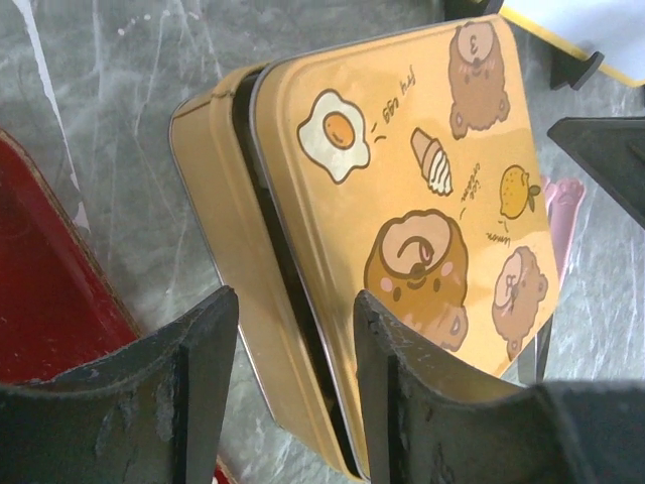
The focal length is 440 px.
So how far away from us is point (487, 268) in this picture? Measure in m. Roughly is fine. Around 0.23 m.
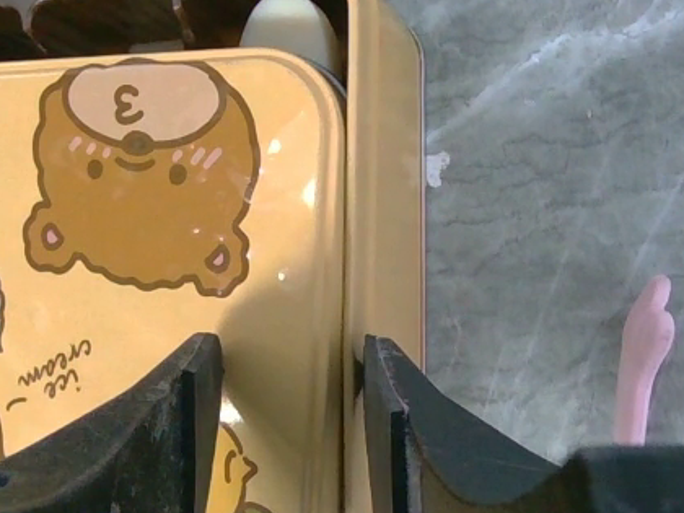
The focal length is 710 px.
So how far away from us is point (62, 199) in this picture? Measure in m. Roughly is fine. Around 0.16 m.
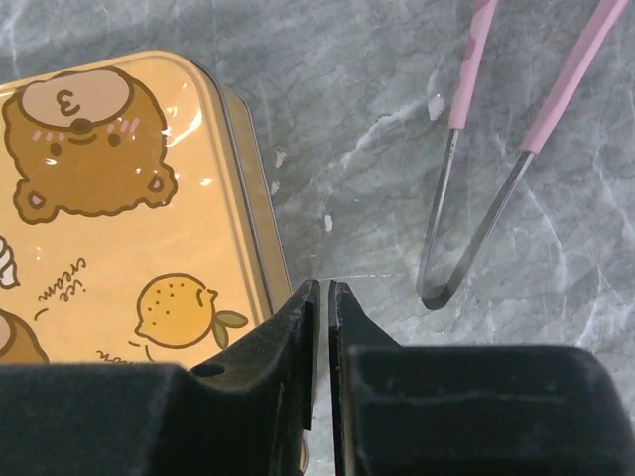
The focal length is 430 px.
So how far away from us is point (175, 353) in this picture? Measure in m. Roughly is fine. Around 0.17 m.
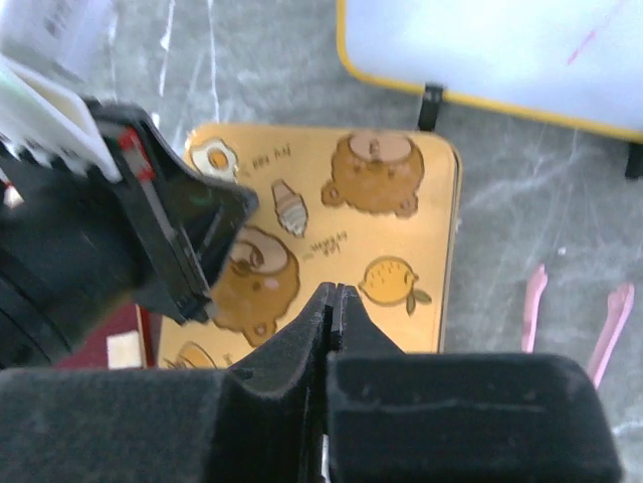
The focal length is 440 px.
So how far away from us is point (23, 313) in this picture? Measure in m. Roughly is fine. Around 0.15 m.
